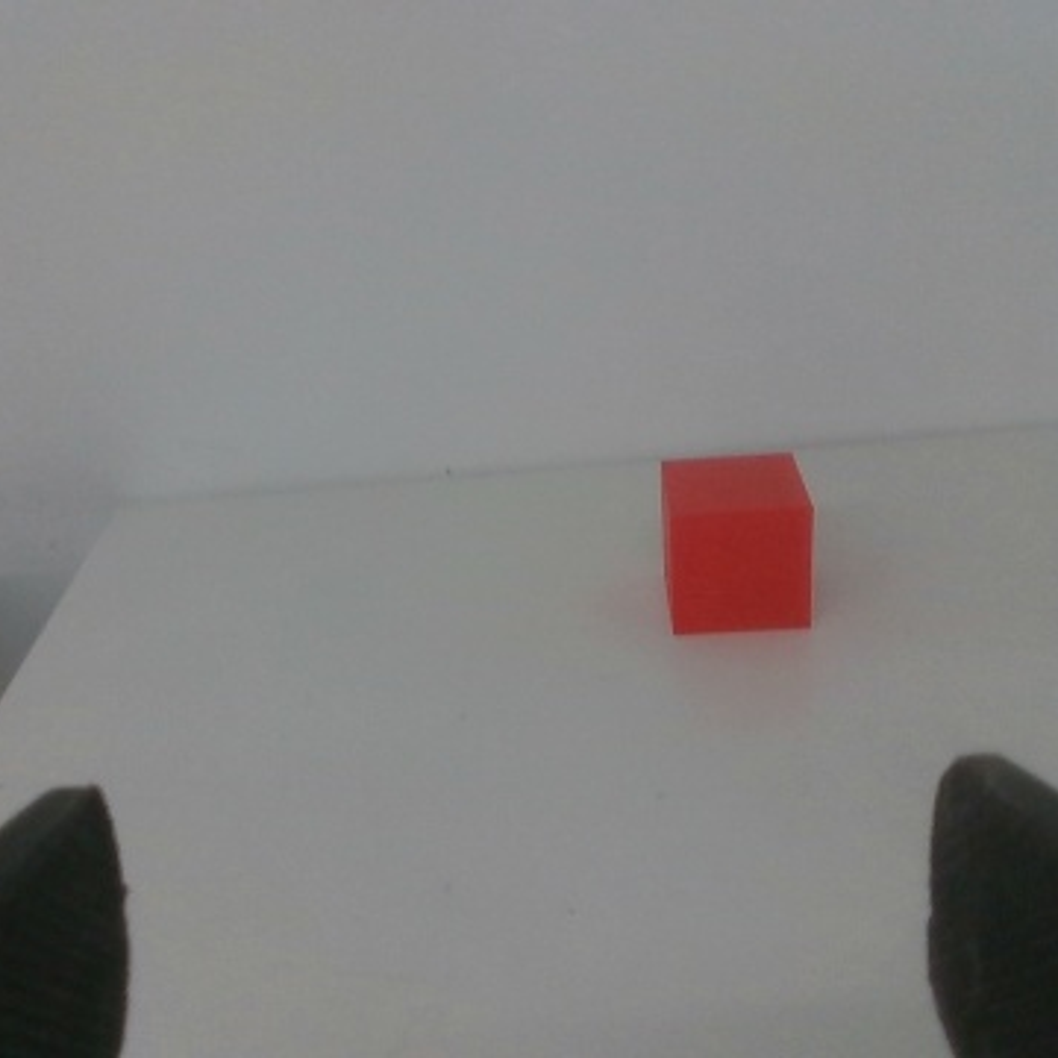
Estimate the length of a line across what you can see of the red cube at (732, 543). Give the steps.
Physical size: about 5.4 cm
Opposite edges: (664, 547), (808, 539)
Size in the image = sqrt((808 - 664)^2 + (547 - 539)^2) = 144 px
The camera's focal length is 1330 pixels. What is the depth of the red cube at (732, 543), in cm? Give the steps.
Distance = focal length * physical size / size in the image = 1330 * 5.4 / 144 = 49.9 cm
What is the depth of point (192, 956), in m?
0.382
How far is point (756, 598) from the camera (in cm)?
51.2
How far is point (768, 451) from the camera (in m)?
0.672
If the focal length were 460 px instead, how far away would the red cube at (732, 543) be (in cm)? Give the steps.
Distance = focal length * physical size / size in the image = 460 * 5.4 / 144 = 17.2 cm
